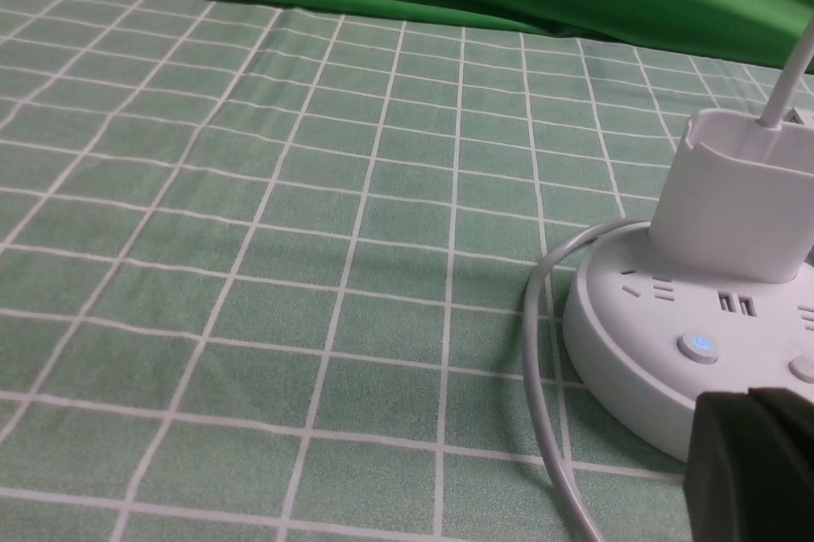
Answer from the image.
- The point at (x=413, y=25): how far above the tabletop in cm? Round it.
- It's 0 centimeters up.
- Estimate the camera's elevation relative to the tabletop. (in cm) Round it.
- It's 22 centimeters up.
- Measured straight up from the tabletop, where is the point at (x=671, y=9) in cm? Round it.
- It's 4 centimeters up.
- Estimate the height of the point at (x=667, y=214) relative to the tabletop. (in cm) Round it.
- It's 5 centimeters up.
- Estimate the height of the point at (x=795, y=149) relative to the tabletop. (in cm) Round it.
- Its height is 8 centimeters.
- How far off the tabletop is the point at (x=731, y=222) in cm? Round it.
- Its height is 6 centimeters.
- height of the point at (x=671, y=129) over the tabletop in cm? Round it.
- It's 0 centimeters up.
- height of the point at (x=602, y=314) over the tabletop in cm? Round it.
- Its height is 3 centimeters.
